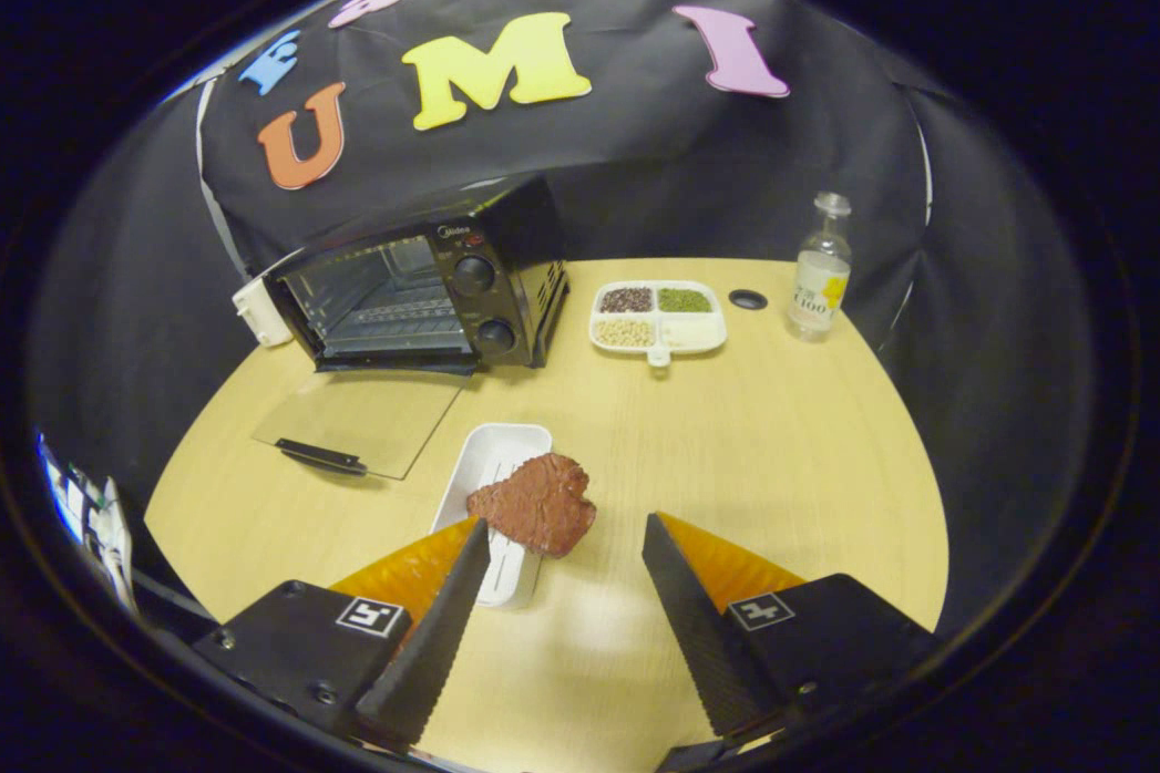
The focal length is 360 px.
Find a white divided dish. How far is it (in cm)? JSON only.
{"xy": [720, 335], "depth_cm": 36.7}
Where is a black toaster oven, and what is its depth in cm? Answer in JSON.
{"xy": [423, 295], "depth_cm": 48.4}
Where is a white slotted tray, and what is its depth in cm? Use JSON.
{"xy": [494, 453], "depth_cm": 28.2}
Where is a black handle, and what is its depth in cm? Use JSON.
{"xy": [324, 455], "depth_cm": 27.6}
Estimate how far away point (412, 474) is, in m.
0.296
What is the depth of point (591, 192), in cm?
55.2
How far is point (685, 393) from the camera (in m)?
0.327
